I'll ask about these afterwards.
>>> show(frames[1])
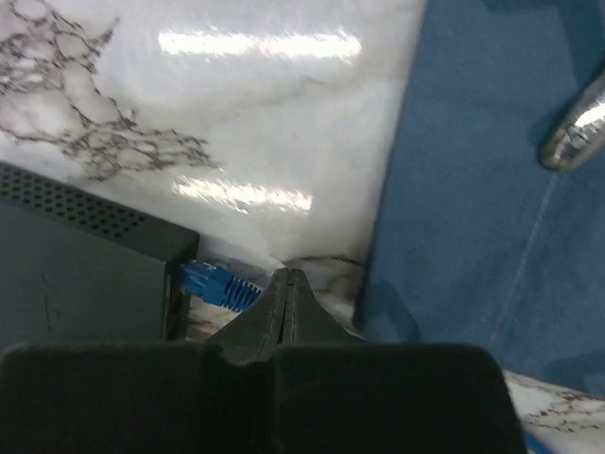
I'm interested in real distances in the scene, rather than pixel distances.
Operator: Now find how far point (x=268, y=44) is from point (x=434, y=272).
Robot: 0.091 m
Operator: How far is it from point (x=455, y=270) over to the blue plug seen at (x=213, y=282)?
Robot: 0.088 m
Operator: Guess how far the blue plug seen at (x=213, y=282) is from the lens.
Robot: 0.144 m
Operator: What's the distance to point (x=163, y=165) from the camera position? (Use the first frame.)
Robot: 0.144 m
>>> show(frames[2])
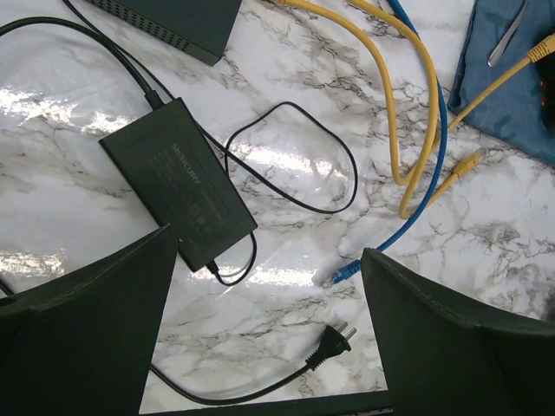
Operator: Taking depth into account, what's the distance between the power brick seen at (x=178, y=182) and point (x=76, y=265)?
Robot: 0.095 m
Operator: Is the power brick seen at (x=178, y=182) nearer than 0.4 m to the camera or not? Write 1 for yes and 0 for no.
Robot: 1
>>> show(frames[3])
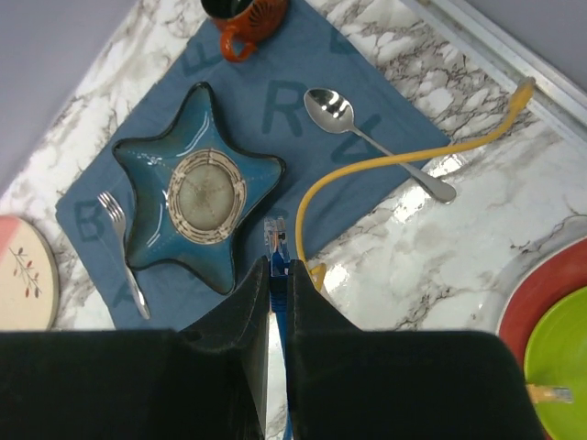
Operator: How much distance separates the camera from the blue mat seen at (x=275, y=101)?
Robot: 0.374 m
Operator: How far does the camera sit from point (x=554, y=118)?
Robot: 0.297 m
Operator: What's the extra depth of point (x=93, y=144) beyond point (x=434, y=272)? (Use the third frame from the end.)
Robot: 0.024 m
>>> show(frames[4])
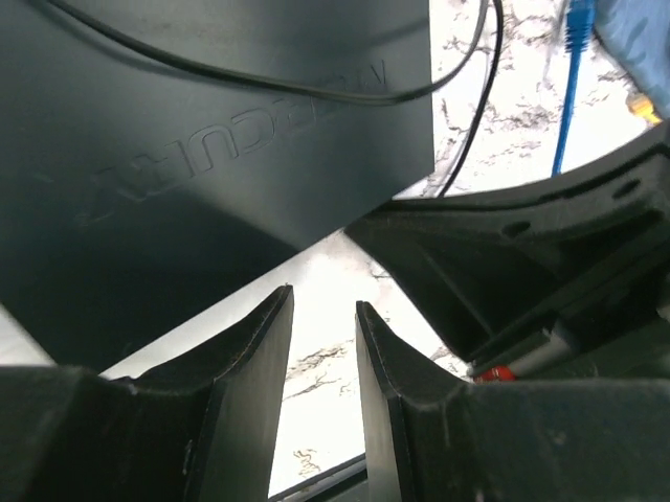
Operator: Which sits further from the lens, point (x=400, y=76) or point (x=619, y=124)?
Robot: point (x=619, y=124)
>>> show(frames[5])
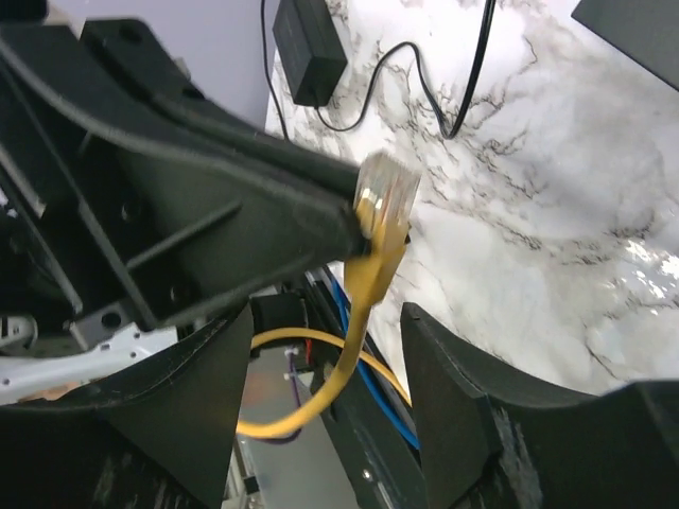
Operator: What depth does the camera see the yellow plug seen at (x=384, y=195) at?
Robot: 0.089 m
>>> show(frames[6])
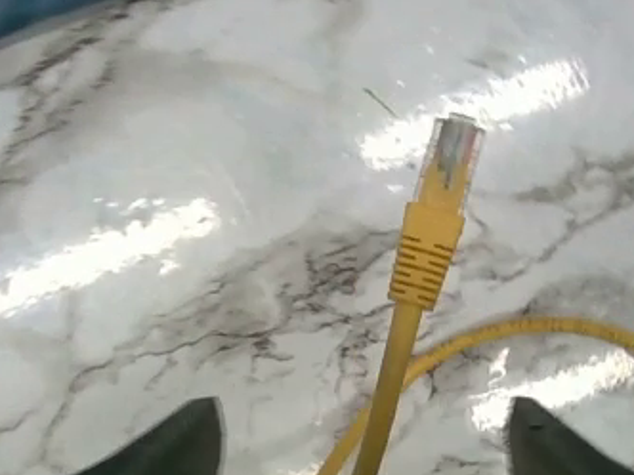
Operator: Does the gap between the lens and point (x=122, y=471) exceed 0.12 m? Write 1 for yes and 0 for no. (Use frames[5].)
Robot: 0
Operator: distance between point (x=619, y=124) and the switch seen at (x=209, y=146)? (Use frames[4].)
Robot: 0.395 m
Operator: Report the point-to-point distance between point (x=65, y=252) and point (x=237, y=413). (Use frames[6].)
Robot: 0.084 m
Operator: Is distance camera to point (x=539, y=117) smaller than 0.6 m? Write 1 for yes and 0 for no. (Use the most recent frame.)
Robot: 1
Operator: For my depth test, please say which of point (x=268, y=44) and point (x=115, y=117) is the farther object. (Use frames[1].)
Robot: point (x=115, y=117)
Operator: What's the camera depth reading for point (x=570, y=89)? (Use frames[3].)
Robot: 0.292 m
